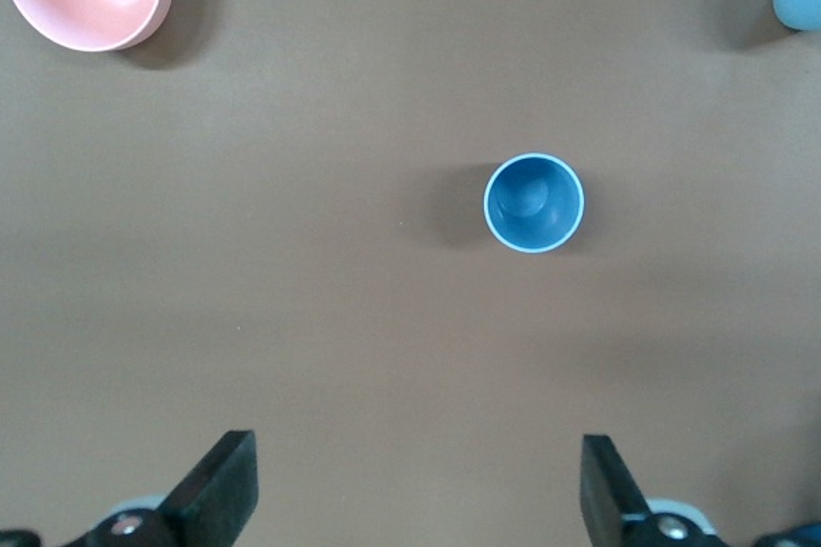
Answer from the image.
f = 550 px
[request] Measure how far the blue cup near (534, 193) is from the gripper's fingertips.
[reply] About 39.5 cm.
